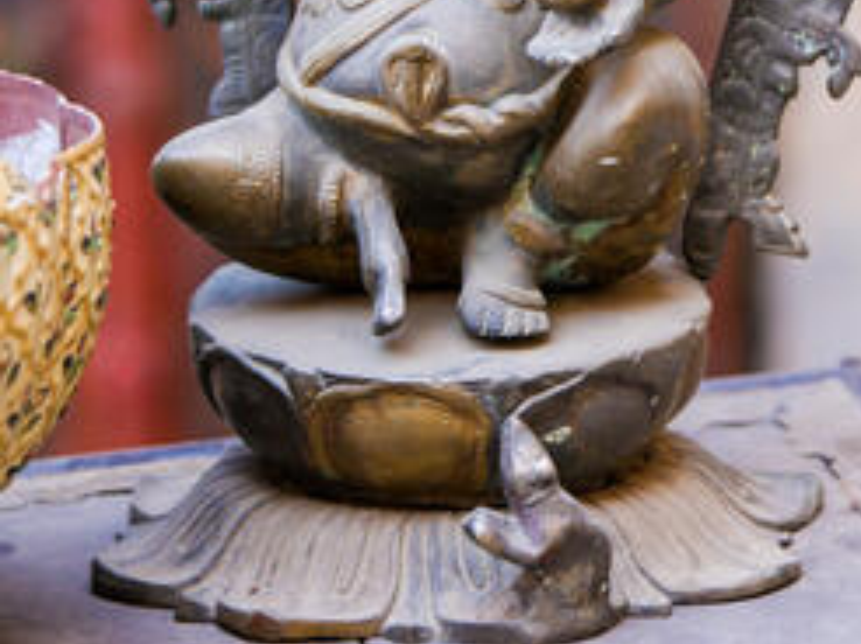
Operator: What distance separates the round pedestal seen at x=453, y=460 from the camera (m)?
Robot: Close to 0.751m.
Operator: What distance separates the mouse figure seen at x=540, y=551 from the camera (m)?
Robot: Close to 0.723m.
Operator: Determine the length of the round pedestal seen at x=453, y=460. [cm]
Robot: It's about 15.0cm long.
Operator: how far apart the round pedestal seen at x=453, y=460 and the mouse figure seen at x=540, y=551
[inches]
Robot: Roughly 1.5in in a straight line.
